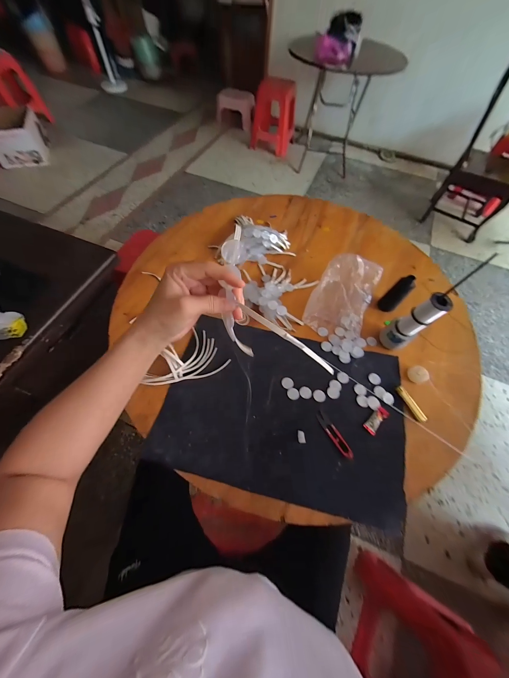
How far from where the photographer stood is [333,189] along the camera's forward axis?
6.406ft

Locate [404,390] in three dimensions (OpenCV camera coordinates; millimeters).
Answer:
(336, 117, 546)

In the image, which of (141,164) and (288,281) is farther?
(141,164)

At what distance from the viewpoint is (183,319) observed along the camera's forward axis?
0.812 feet

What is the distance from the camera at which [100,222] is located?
1.75 metres

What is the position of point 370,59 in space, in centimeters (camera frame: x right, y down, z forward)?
(77.9, -187.4, 163.0)

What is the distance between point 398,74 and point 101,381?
2.57 m

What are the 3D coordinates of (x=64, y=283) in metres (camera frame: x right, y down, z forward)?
(-0.522, -0.153, 0.669)

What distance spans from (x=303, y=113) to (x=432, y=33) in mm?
991

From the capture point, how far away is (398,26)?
147.5 centimetres

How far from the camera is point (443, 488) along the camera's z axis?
1.09m

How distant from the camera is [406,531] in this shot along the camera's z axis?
1.02 m

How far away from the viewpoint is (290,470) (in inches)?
18.34

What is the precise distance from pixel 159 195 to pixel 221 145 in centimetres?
89.8

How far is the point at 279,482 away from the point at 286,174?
7.918 feet

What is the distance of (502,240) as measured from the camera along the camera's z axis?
5.583 ft

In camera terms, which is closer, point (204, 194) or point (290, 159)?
point (204, 194)

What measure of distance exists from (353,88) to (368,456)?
2524 mm

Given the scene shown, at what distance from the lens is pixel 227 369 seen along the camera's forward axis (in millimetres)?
554

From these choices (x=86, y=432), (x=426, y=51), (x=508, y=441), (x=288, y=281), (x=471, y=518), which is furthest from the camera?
(x=426, y=51)

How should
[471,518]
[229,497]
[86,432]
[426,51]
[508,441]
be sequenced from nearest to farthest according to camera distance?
[86,432], [229,497], [471,518], [508,441], [426,51]

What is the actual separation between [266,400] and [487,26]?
7.193 feet

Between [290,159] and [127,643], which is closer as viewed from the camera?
[127,643]
